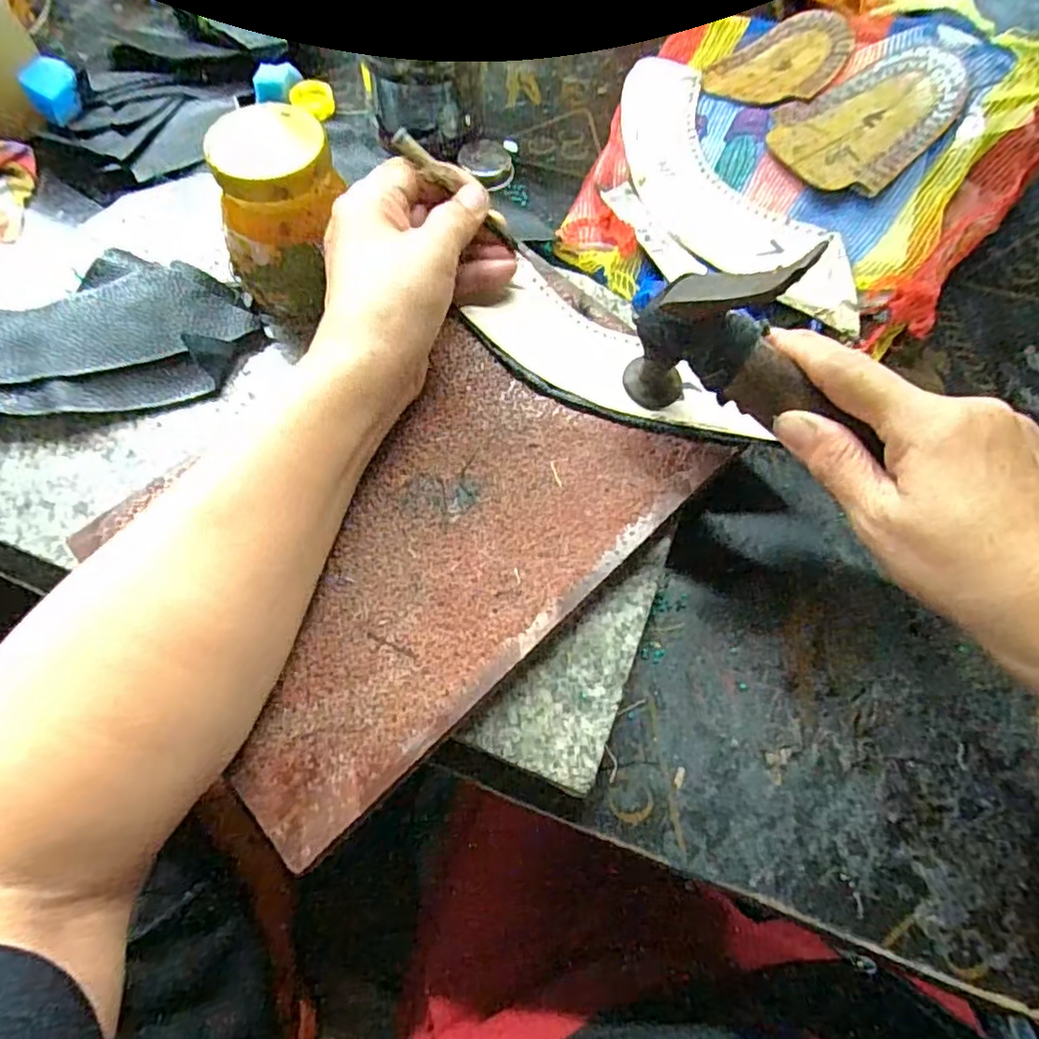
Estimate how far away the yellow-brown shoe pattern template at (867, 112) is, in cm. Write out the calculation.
Edges: (774, 158), (965, 67)
Physical size ≈ 13.0 cm
Size in pixels = √((965 − 774)² + (158 − 67)²) = 212 px
Focal length ≈ 630 px
Distance from the camera = focal length × physical size ÷ size in pixels = 630 × 13.0 ÷ 212 = 38.6 cm
